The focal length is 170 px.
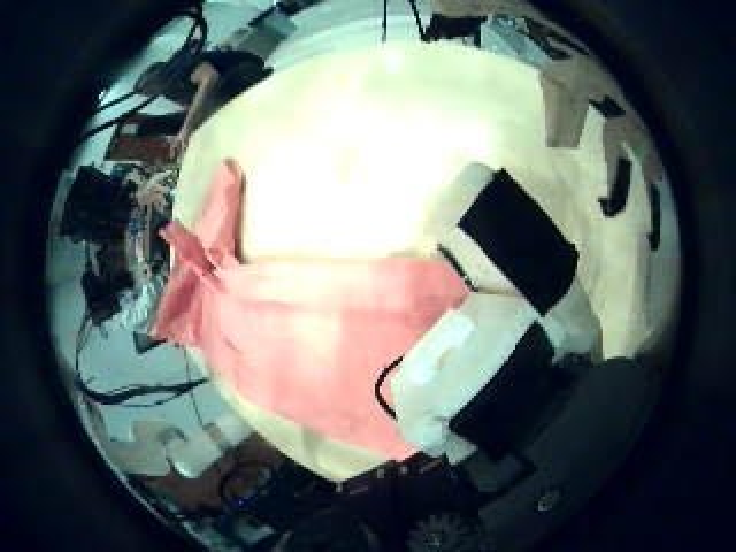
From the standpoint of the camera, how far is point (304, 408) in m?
0.163

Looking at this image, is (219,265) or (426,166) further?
(219,265)

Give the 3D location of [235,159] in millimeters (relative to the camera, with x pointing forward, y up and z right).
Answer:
(189, 164, -186)

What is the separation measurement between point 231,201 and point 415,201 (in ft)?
0.691

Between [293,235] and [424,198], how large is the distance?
0.120 metres

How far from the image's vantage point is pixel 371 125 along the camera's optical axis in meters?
0.118

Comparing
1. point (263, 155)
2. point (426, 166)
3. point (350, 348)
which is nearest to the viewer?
point (426, 166)

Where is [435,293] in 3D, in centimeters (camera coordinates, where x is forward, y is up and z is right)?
(11.2, -1.5, 5.0)

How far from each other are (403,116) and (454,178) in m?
0.069

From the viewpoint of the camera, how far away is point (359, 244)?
0.439 ft

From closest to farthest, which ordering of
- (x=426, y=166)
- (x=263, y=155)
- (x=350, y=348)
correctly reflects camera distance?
(x=426, y=166)
(x=350, y=348)
(x=263, y=155)

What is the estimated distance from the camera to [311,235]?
150 mm

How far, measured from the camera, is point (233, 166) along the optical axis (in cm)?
18.3

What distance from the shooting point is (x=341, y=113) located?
0.414 feet

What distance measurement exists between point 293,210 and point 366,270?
9.5 centimetres

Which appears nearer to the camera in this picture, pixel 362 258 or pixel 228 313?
pixel 362 258

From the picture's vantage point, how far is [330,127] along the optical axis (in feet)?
0.433

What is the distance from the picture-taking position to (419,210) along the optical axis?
11.5cm

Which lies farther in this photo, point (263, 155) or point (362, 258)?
point (263, 155)

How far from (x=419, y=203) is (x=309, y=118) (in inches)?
5.89

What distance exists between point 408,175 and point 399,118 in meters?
0.055

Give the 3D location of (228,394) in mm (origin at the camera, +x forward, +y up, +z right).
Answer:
(304, -311, -337)

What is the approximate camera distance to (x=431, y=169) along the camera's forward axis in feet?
0.353
